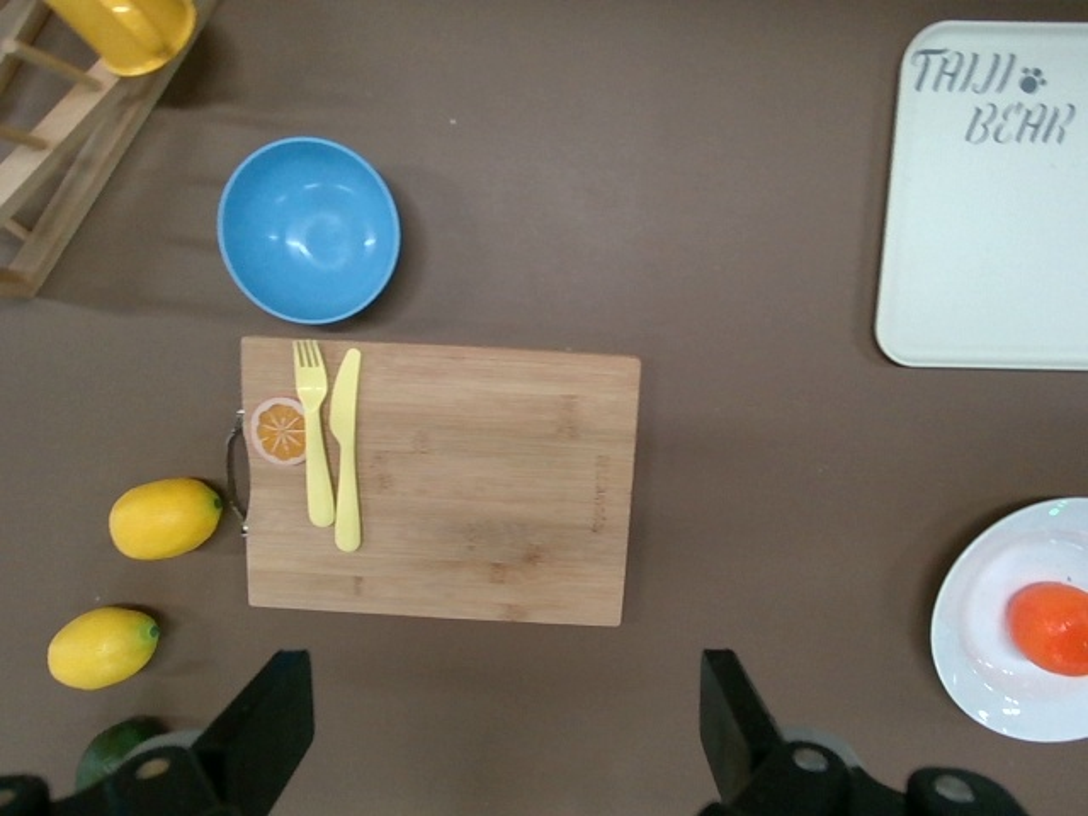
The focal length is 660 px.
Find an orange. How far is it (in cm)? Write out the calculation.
Position in the image: (1051, 626)
Opposite edges: (1047, 582), (1047, 670)
Apparent span = 670 − 582 = 88 px
Actual span ≈ 7.3 cm
Depth = focal length × actual span / apparent span = 660 × 7.3 / 88 = 54.8 cm
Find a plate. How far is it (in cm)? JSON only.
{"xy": [976, 657], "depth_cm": 59.0}
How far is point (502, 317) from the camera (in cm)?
54.7
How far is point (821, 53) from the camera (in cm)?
51.3
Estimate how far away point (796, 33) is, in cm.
51.0
